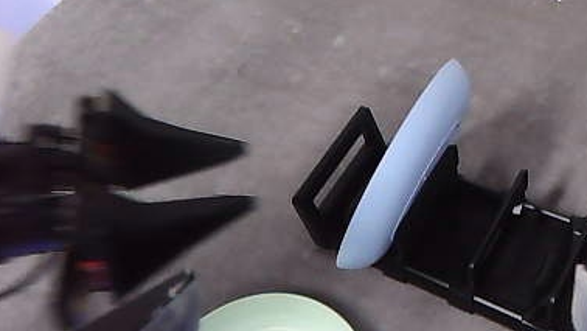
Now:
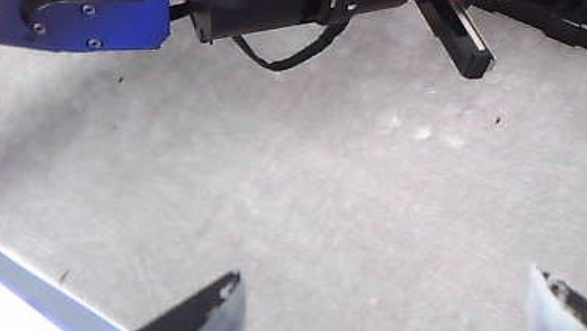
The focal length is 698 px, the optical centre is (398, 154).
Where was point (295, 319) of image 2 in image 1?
out of view
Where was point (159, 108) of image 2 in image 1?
out of view
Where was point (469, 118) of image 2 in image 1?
out of view
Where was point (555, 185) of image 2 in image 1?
out of view
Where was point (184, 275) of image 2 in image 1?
out of view
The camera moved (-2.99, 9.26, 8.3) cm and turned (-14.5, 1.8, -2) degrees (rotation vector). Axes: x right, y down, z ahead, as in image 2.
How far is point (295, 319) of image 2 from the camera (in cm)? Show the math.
Same point in image 1: out of view, so can't triangulate
Depth by eye ~ 47.0 cm
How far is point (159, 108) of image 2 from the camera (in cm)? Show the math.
Same point in image 1: out of view, so can't triangulate
Depth by eye ~ 54.6 cm
